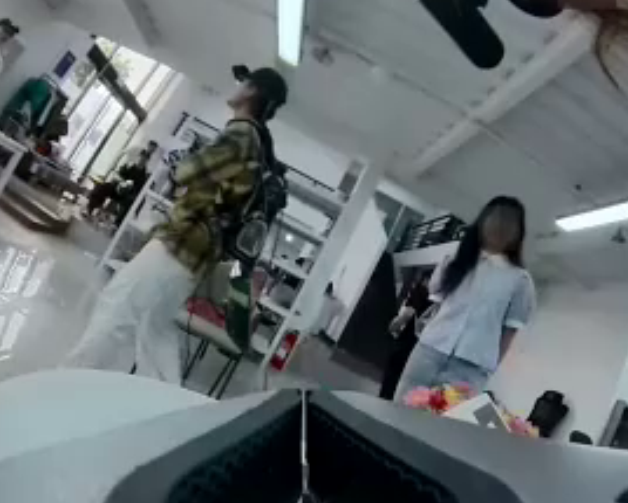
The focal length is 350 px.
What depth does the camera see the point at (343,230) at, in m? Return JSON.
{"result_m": 4.005}
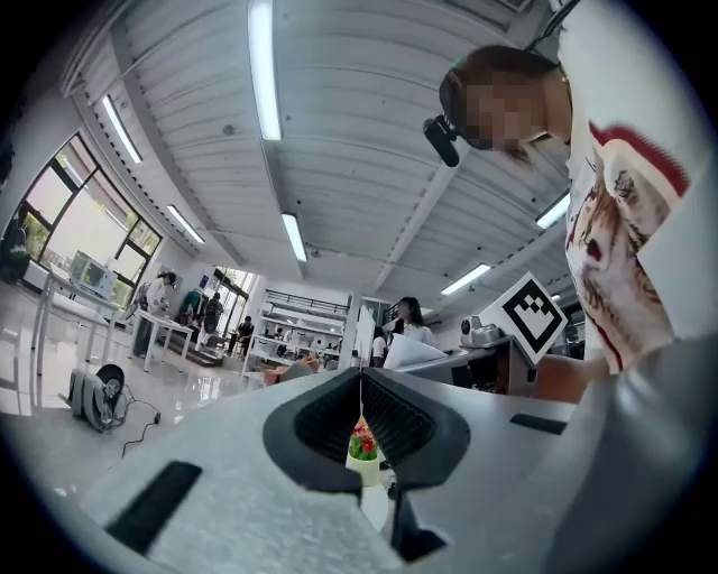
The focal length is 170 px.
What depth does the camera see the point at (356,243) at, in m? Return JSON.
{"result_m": 3.081}
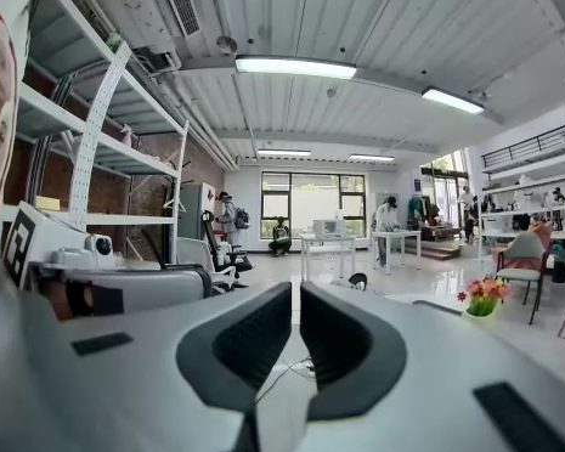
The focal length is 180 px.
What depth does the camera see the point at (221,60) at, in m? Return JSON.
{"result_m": 1.579}
